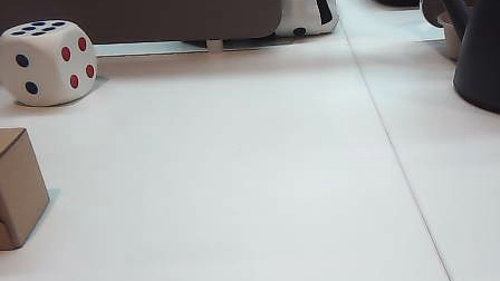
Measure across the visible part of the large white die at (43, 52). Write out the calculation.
True size ≈ 10.0 cm
Edges: (38, 22), (54, 104)
Apparent size = √((54 − 38)² + (104 − 22)²) = 84 px
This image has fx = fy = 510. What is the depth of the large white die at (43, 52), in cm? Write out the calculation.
Distance from the camera = focal length × true size / apparent size = 510 × 10.0 / 84 = 60.7 cm
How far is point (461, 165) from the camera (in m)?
0.44
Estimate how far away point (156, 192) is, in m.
0.42
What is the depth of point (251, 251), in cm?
35.2
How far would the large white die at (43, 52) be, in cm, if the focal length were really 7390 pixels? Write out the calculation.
Distance from the camera = focal length × true size / apparent size = 7390 × 10.0 / 84 = 879.8 cm
